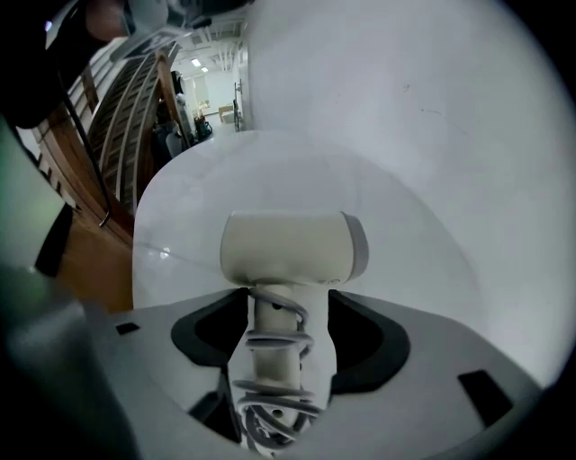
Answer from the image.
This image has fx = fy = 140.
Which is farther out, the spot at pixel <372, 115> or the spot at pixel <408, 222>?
the spot at pixel <372, 115>

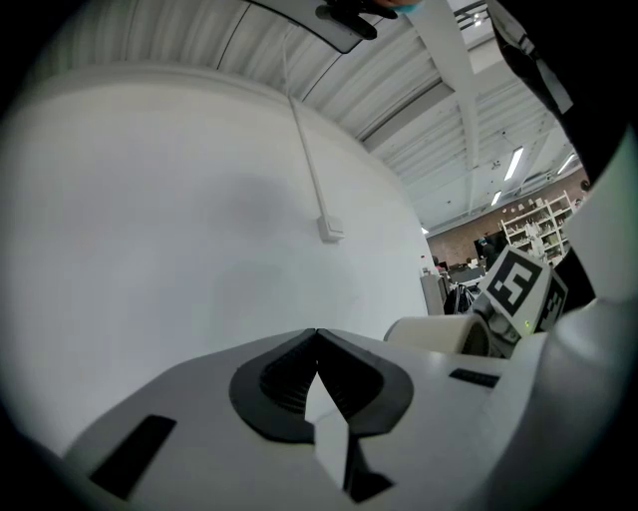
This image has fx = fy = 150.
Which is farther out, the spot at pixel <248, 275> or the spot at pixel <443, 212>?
the spot at pixel <443, 212>

